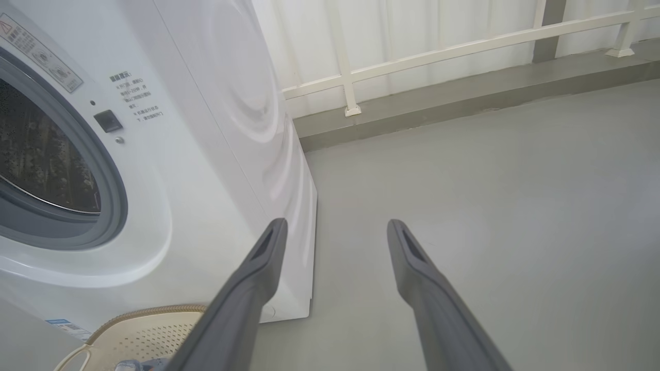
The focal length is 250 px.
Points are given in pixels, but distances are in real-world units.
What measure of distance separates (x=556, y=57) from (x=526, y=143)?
681 mm

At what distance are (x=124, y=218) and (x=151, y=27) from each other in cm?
26.2

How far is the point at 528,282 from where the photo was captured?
1.480 feet

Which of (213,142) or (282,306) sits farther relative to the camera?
(282,306)

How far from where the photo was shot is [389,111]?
1.07m

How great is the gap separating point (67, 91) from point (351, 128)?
3.012 feet

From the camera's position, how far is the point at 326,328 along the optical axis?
0.49 meters

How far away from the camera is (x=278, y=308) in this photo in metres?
0.48

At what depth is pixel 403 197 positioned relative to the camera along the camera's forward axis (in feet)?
2.40

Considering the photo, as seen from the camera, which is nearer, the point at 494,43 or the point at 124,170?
the point at 124,170

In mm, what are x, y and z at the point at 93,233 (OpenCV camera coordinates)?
(-351, 38, 363)

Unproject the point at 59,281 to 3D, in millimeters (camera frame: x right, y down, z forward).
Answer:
(-490, 133, 435)

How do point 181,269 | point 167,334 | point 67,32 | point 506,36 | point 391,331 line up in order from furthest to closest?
1. point 506,36
2. point 167,334
3. point 391,331
4. point 181,269
5. point 67,32

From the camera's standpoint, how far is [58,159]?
503mm

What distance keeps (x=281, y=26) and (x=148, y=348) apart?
111.6 centimetres

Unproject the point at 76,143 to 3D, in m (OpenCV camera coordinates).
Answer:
(-0.290, -0.074, 0.277)

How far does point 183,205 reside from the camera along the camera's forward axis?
0.31 metres

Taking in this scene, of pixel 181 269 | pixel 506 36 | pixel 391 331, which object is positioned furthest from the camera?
pixel 506 36

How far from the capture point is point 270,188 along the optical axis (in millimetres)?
427

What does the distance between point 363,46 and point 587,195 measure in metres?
0.91

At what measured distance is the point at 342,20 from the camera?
0.96 m

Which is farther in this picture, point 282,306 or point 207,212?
point 282,306

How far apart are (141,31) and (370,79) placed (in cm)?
108.9
